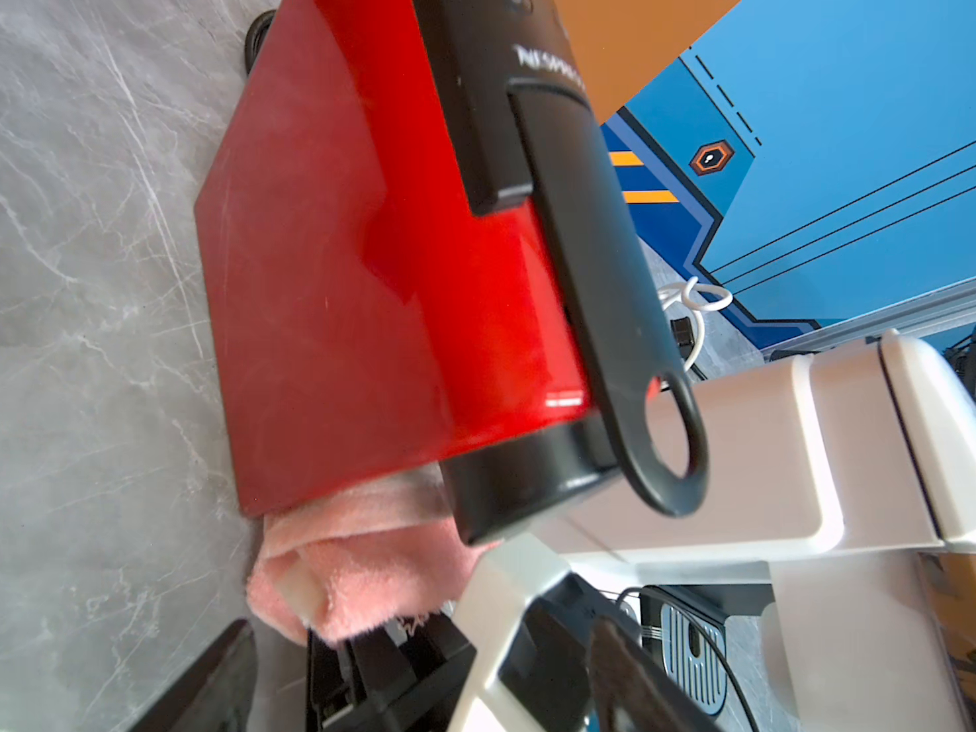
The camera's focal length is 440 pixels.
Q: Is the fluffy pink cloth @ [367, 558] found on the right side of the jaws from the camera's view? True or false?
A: False
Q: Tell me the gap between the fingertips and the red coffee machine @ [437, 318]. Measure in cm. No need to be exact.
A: Roughly 7 centimetres
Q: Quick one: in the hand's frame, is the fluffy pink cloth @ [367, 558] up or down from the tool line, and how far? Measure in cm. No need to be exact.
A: Down by 4 centimetres
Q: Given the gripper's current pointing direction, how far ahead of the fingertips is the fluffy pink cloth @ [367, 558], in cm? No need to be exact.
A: Roughly 6 centimetres
